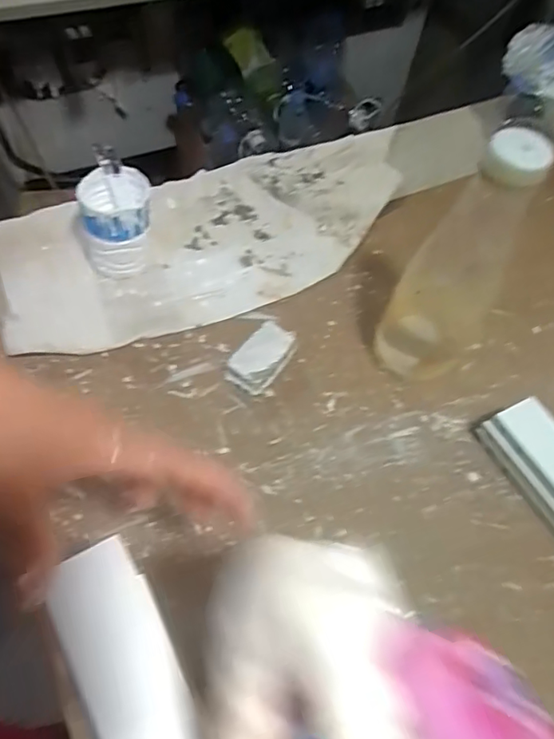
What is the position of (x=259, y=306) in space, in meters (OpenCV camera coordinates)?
(-0.019, -0.064, 0.567)

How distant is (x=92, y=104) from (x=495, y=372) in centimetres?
134.9

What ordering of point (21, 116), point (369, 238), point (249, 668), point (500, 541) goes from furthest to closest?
point (21, 116) → point (369, 238) → point (500, 541) → point (249, 668)

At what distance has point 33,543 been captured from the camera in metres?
0.210

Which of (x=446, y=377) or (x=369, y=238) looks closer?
(x=446, y=377)

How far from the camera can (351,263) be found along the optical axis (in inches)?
23.97

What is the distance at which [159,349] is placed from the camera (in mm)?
522

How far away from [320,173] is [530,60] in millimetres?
262

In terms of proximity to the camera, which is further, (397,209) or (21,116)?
(21,116)

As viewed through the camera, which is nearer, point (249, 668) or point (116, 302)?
point (249, 668)

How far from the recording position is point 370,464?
1.573 ft

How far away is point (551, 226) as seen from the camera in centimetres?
65.7

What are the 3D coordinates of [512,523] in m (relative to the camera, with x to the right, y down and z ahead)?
(0.195, 0.128, 0.465)

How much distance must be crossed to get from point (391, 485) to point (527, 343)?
0.223 metres

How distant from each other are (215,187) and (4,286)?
0.850ft

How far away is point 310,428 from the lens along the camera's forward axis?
49.2 centimetres

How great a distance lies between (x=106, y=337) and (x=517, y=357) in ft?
1.311

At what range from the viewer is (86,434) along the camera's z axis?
22.4 centimetres

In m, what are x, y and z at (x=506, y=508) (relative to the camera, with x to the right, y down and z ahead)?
(0.192, 0.117, 0.471)

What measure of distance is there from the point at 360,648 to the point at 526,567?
1.182ft

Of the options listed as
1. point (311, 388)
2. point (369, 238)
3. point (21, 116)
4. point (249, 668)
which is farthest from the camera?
point (21, 116)

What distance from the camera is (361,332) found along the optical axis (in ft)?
1.828

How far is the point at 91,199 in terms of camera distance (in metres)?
0.546
